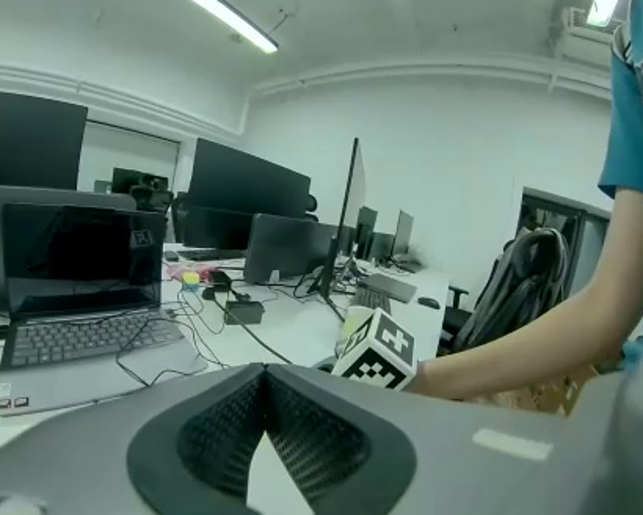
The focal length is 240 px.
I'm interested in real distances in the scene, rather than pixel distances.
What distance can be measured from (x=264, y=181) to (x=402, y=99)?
241.5cm

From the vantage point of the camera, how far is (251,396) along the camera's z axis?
89 millimetres

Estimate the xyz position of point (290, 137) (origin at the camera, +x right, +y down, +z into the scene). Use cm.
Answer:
(-35.8, -161.7, 297.1)

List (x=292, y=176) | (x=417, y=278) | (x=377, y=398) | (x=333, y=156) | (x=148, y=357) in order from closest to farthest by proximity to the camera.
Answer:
(x=377, y=398)
(x=148, y=357)
(x=292, y=176)
(x=417, y=278)
(x=333, y=156)

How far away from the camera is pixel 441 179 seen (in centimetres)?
231.7

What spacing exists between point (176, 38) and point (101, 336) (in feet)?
11.81

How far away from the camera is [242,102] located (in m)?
3.11

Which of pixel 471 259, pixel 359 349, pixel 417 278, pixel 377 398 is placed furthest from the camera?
pixel 471 259

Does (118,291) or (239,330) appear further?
(239,330)

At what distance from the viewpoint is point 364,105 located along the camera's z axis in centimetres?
257.6

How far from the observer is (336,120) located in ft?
8.94

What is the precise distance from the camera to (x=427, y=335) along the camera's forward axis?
28.98 inches

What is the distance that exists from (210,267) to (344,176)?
224.1cm

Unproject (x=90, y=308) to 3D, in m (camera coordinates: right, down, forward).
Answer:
(-0.433, 0.104, 0.312)

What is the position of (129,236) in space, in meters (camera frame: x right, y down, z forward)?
(-0.363, -0.041, 0.356)

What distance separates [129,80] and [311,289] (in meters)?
3.08

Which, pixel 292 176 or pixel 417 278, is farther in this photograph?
pixel 417 278

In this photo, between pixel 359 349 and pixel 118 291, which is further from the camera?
pixel 118 291

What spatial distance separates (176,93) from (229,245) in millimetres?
2871

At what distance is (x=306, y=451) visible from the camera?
0.08 metres

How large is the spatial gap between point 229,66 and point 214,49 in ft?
1.26

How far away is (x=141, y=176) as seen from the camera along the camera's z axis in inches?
82.73

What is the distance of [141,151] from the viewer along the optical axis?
248.4 centimetres
